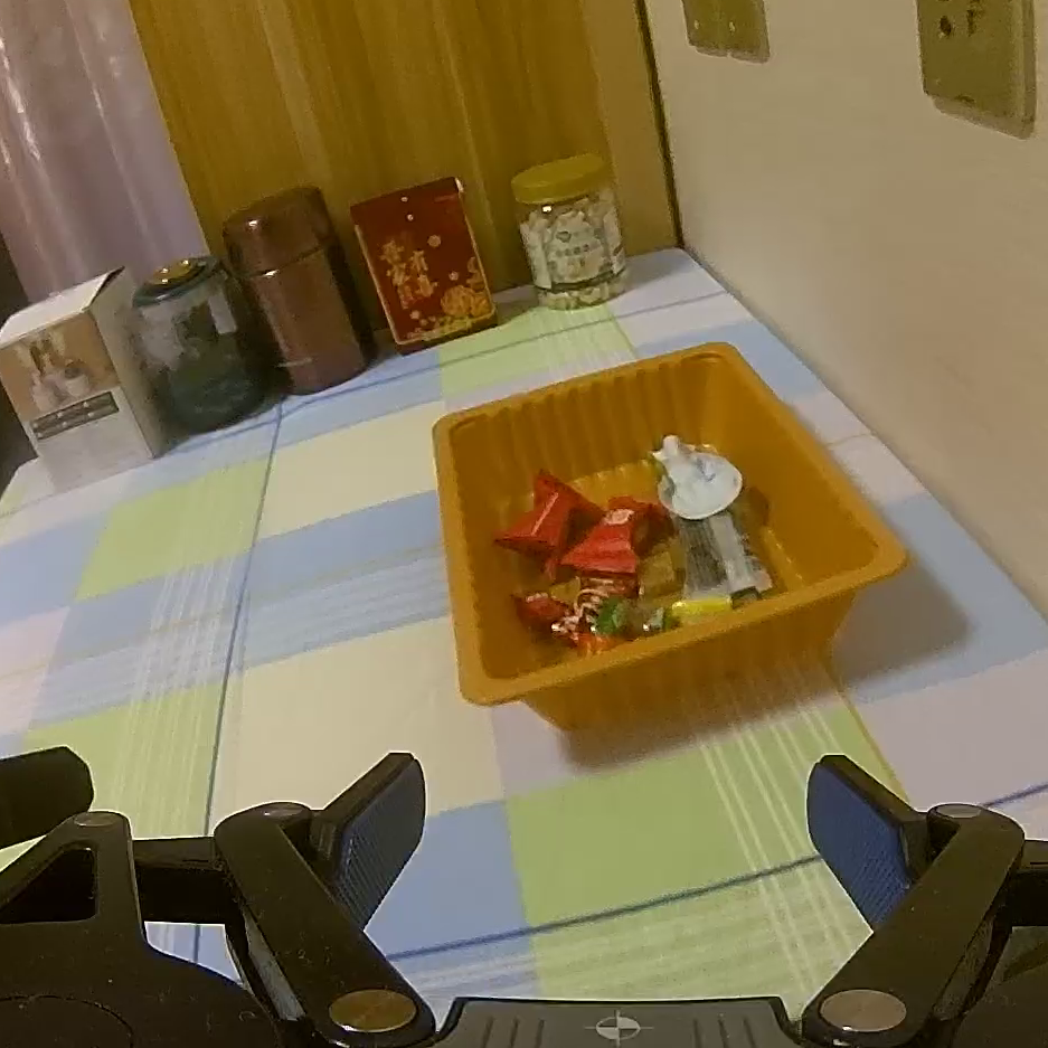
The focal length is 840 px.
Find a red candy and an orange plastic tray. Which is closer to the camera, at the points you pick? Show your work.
Red candy: pixel (540, 535), depth: about 49.6 cm
Orange plastic tray: pixel (827, 545), depth: about 43.5 cm
Depths: 43.5 < 49.6
Closer: orange plastic tray
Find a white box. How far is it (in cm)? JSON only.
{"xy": [68, 368], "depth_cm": 68.2}
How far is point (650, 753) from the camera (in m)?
0.399
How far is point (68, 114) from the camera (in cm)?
123.8
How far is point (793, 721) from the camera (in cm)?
39.7
